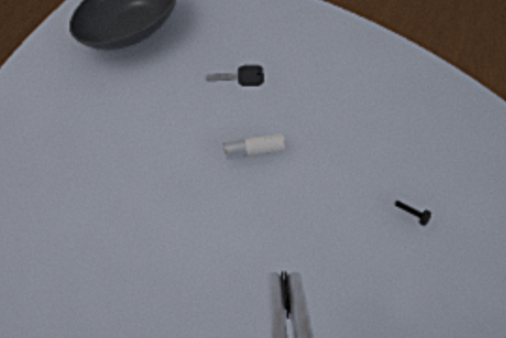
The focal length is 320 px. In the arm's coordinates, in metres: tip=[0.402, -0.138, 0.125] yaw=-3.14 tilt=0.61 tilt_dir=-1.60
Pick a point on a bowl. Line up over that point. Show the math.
Bowl: pixel (124, 12)
Where the gripper would land if lowered straight down: (270, 291)
Gap right in the image ≈ -0.178 m
Gap up in the image ≈ 0.320 m
Image right, in the arm's axes = (cos(yaw), sin(yaw)) = (cos(-3.14), sin(-3.14)) = (-1.000, -0.002)
Image up, in the arm's axes = (-sin(yaw), cos(yaw)) = (0.002, -1.000)
Move = gap right × image right + gap up × image up = -0.178 × (-1.000, -0.002) + 0.320 × (0.002, -1.000) = (0.179, -0.320) m
Goal = tip + move = (0.402, -0.138) + (0.179, -0.320) = (0.581, -0.458) m
Distance to move = √(0.179² + (-0.320)²) = 0.367 m
Already lined up (within 0.02 m)? 0.367 ≥ 0.02, so no
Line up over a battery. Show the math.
Battery: pixel (253, 145)
Where the gripper would land if lowered straight down: (270, 291)
Gap right in the image ≈ -0.014 m
Gap up in the image ≈ 0.117 m
Image right, in the arm's axes = (cos(yaw), sin(yaw)) = (cos(-3.14), sin(-3.14)) = (-1.000, -0.002)
Image up, in the arm's axes = (-sin(yaw), cos(yaw)) = (0.002, -1.000)
Move = gap right × image right + gap up × image up = -0.014 × (-1.000, -0.002) + 0.117 × (0.002, -1.000) = (0.014, -0.117) m
Goal = tip + move = (0.402, -0.138) + (0.014, -0.117) = (0.416, -0.255) m
Distance to move = √(0.014² + (-0.117)²) = 0.118 m
Already lined up (within 0.02 m)? 0.118 ≥ 0.02, so no
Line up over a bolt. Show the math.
Bolt: pixel (415, 213)
Where the gripper would land if lowered straight down: (270, 291)
Gap right in the image ≈ 0.124 m
Gap up in the image ≈ 0.061 m
Image right, in the arm's axes = (cos(yaw), sin(yaw)) = (cos(-3.14), sin(-3.14)) = (-1.000, -0.002)
Image up, in the arm's axes = (-sin(yaw), cos(yaw)) = (0.002, -1.000)
Move = gap right × image right + gap up × image up = 0.124 × (-1.000, -0.002) + 0.061 × (0.002, -1.000) = (-0.124, -0.061) m
Goal = tip + move = (0.402, -0.138) + (-0.124, -0.061) = (0.278, -0.199) m
Distance to move = √((-0.124)² + (-0.061)²) = 0.138 m
Already lined up (within 0.02 m)? 0.138 ≥ 0.02, so no
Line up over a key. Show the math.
Key: pixel (242, 76)
Where the gripper would land if lowered straight down: (270, 291)
Gap right in the image ≈ -0.026 m
Gap up in the image ≈ 0.200 m
Image right, in the arm's axes = (cos(yaw), sin(yaw)) = (cos(-3.14), sin(-3.14)) = (-1.000, -0.002)
Image up, in the arm's axes = (-sin(yaw), cos(yaw)) = (0.002, -1.000)
Move = gap right × image right + gap up × image up = -0.026 × (-1.000, -0.002) + 0.200 × (0.002, -1.000) = (0.026, -0.200) m
Goal = tip + move = (0.402, -0.138) + (0.026, -0.200) = (0.428, -0.338) m
Distance to move = √(0.026² + (-0.200)²) = 0.202 m
Already lined up (within 0.02 m)? 0.202 ≥ 0.02, so no
